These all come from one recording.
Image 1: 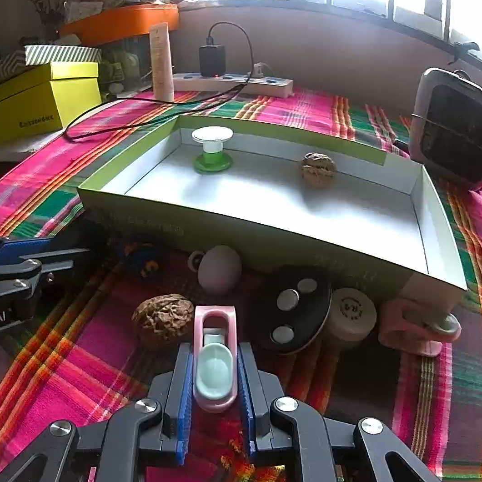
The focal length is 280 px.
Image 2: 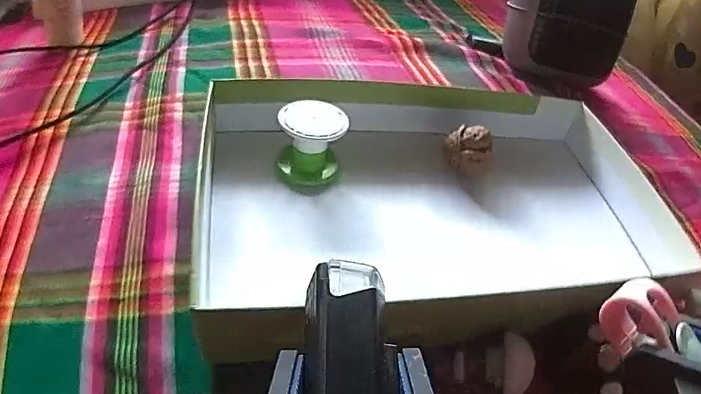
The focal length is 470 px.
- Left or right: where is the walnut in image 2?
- Right
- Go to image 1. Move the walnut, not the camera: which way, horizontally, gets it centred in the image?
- Right
